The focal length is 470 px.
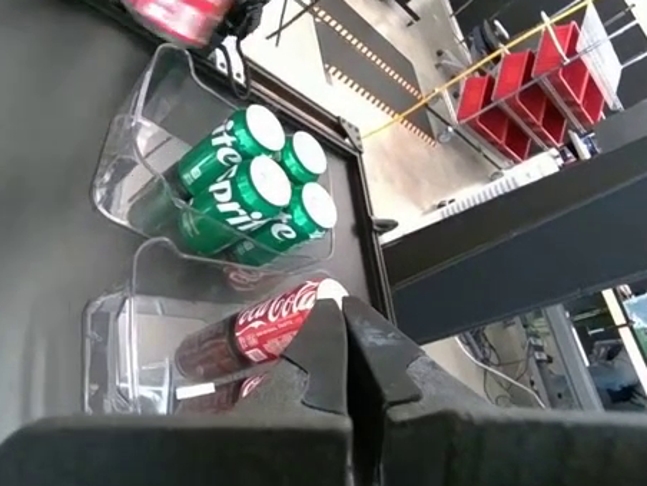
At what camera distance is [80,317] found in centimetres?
38.7

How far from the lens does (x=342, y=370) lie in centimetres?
7.2

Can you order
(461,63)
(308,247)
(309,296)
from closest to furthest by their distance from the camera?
(309,296) < (308,247) < (461,63)

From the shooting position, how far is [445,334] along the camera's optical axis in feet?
5.74

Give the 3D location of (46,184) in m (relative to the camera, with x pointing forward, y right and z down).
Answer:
(0.408, -0.257, -0.055)

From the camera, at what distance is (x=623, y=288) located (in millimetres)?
2928

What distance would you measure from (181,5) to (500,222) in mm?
1412

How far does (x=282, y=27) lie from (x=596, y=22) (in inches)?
98.04

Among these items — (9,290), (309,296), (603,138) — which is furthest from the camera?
(603,138)

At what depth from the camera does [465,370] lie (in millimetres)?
2817

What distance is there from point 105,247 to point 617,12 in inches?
189.85

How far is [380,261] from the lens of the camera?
0.80 m

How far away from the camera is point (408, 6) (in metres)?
4.36

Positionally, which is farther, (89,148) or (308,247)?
(308,247)

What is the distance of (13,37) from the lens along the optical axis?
438mm

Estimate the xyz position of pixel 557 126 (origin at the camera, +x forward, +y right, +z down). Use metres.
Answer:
(3.842, 1.876, -0.936)

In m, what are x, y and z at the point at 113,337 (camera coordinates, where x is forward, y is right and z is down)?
(0.345, -0.162, 0.073)

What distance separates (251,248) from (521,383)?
304.3cm

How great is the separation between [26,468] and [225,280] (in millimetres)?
510

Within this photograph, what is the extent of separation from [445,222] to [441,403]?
1877mm

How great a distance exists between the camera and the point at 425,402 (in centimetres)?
6.1

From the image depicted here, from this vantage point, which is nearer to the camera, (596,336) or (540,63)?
(596,336)
